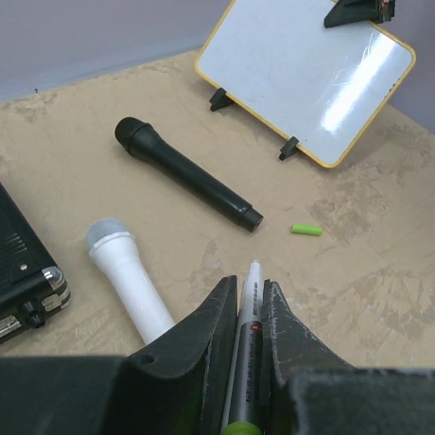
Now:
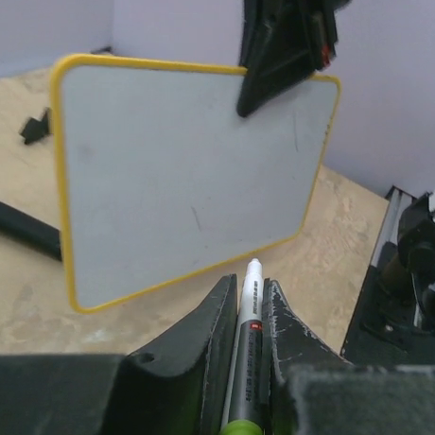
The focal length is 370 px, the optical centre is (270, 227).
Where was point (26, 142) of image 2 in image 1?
[211, 113]
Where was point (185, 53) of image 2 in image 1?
hidden
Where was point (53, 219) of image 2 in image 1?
[231, 186]
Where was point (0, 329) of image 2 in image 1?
[194, 274]
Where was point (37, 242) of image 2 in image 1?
[223, 205]
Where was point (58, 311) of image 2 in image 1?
[236, 268]
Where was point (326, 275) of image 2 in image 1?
out of view
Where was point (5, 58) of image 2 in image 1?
[194, 33]
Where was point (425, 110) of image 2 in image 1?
out of view
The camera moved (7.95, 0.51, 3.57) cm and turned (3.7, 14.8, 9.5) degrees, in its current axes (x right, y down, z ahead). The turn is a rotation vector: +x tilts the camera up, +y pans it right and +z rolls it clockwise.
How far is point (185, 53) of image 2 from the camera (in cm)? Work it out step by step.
In image 1: hidden, so can't triangulate
Depth ~ 79.7 cm
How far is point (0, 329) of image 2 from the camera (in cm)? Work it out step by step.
In image 1: (194, 274)
Lens distortion: too large to triangulate
Depth ~ 35.0 cm
